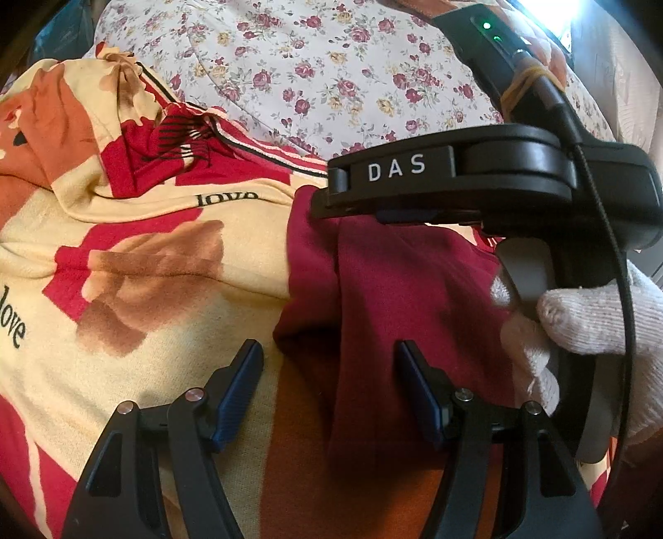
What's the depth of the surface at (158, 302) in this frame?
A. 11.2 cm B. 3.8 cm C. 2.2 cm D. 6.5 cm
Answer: A.
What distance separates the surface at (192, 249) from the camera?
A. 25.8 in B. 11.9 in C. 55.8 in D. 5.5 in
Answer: D.
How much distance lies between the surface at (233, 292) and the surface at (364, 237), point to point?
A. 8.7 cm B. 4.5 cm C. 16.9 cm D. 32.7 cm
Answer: A.
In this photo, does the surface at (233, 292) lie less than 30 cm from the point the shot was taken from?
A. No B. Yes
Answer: B.
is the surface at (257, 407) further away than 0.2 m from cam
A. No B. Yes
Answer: A.
